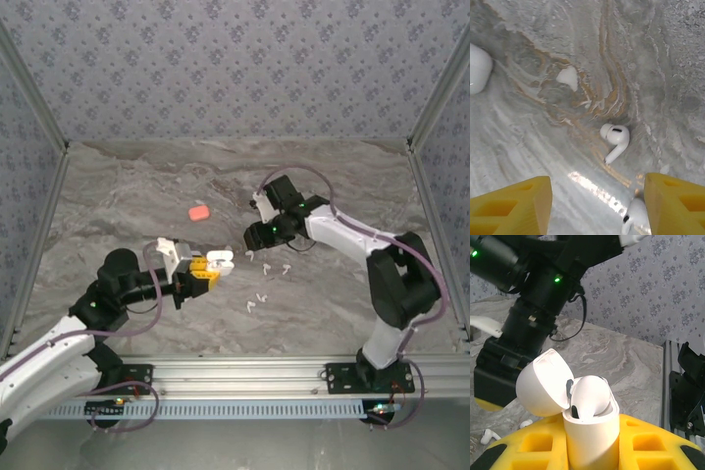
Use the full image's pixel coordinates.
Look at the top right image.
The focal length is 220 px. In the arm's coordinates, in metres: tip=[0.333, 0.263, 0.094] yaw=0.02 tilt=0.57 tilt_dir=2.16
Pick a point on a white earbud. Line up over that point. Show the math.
White earbud: pixel (615, 138)
Spot straight below the gripper: (630, 150)
Gap right in the image ≈ -0.008 m
Gap up in the image ≈ 0.011 m
Image right, in the arm's axes = (cos(yaw), sin(yaw)) = (cos(0.02), sin(0.02)) = (1.000, 0.020)
Image up, in the arm's axes = (-sin(yaw), cos(yaw)) = (-0.020, 1.000)
Move = gap right × image right + gap up × image up = -0.008 × (1.000, 0.020) + 0.011 × (-0.020, 1.000) = (-0.008, 0.011) m
Goal = tip + move = (0.333, 0.263) + (-0.008, 0.011) = (0.325, 0.274) m
Length of the move = √((-0.008)² + 0.011²) = 0.014 m
Lined up before moving (within 0.02 m)? 0.014 < 0.02, so yes
